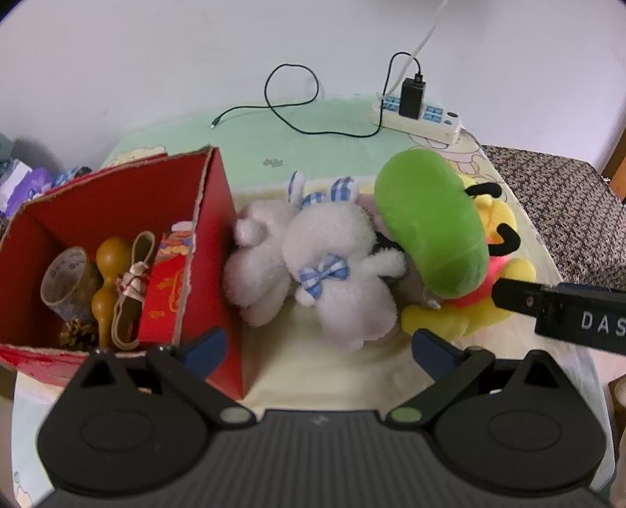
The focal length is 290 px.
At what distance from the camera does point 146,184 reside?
9.68 inches

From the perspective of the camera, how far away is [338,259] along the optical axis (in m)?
0.220

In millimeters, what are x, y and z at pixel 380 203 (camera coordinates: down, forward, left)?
(-45, 223, -45)

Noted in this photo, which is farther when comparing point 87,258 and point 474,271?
point 87,258

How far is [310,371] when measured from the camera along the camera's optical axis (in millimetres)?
250

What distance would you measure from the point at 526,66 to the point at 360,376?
0.806m

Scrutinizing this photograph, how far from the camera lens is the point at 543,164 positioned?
66.5 centimetres

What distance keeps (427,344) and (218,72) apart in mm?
622

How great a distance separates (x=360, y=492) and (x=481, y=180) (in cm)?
47.4

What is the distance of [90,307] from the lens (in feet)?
0.807

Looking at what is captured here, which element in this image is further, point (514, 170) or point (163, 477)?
point (514, 170)

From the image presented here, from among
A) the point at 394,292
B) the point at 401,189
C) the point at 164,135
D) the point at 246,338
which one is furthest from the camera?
the point at 164,135

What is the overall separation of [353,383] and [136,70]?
69.5 cm

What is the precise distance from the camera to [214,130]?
0.499m

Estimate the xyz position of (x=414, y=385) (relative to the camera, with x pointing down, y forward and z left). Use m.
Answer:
(0.113, 0.238, -0.083)

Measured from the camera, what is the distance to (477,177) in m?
0.409

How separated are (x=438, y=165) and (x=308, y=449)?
0.208 meters

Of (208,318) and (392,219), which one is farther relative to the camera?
(392,219)

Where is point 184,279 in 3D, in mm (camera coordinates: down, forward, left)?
(11, 155, 80)

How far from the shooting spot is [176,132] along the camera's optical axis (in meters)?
0.508

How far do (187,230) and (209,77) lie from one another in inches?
16.30

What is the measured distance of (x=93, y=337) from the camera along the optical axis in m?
0.232

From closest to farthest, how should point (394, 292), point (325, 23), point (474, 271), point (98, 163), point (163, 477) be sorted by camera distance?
point (163, 477) → point (474, 271) → point (394, 292) → point (325, 23) → point (98, 163)
